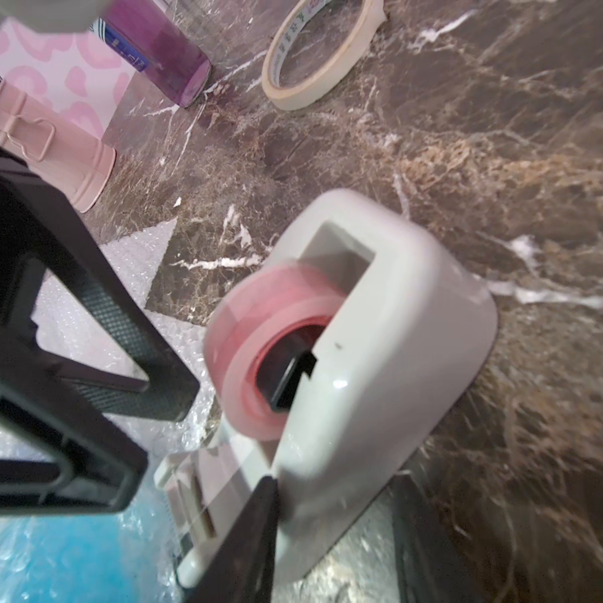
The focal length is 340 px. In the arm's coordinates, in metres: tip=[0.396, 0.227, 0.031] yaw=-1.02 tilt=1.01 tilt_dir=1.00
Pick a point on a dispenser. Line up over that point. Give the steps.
Dispenser: at (382, 334)
Going straight down, the gripper lands at: (335, 495)
Gap right in the picture ≈ 0.029 m
Gap up in the picture ≈ 0.032 m
Picture right, in the arm's axes = (cos(yaw), sin(yaw)) = (cos(-1.02), sin(-1.02)) = (0.523, -0.852)
Picture up, in the arm's axes = (-sin(yaw), cos(yaw)) = (0.852, 0.523)
Move = gap right × picture right + gap up × picture up = 0.029 × (0.523, -0.852) + 0.032 × (0.852, 0.523) = (0.042, -0.008) m
New position = tip + move = (0.396, 0.227) + (0.042, -0.008) = (0.438, 0.219) m
Distance to move = √(0.042² + (-0.008)²) = 0.043 m
Already lined up (within 0.02 m)? 0.043 ≥ 0.02, so no
